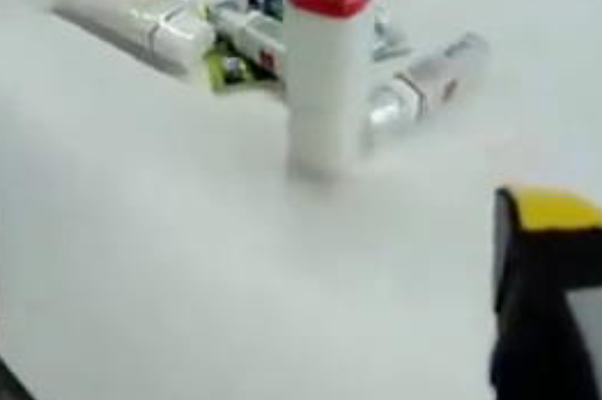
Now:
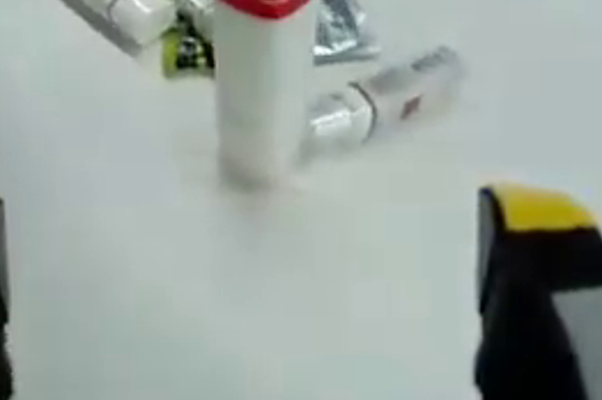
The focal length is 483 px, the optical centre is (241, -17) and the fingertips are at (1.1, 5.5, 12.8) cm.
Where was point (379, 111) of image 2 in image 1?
[424, 97]
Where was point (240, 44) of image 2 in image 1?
[309, 46]
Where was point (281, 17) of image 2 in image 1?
[349, 15]
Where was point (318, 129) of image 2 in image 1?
[374, 121]
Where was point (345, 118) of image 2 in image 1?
[396, 107]
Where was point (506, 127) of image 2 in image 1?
[535, 99]
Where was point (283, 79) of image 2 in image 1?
[350, 74]
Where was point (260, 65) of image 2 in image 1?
[329, 63]
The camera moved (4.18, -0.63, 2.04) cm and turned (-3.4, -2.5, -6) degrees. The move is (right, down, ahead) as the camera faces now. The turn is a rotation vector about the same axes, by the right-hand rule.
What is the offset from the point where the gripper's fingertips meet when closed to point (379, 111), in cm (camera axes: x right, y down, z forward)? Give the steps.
Same point in image 1: (424, 97)
Lens distortion: too large to triangulate
Estimated depth ≈ 26.7 cm
Right of the camera ≈ 8.1 cm
Down from the camera ≈ 7.5 cm
Offset = (right, down, depth) − fingertips = (8.1, 7.5, 26.7) − (1.1, 5.5, 12.8) = (7.0, 2.0, 13.9) cm
Between the fingers? no
